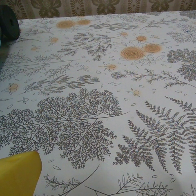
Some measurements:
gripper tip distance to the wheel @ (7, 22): 12.6 in
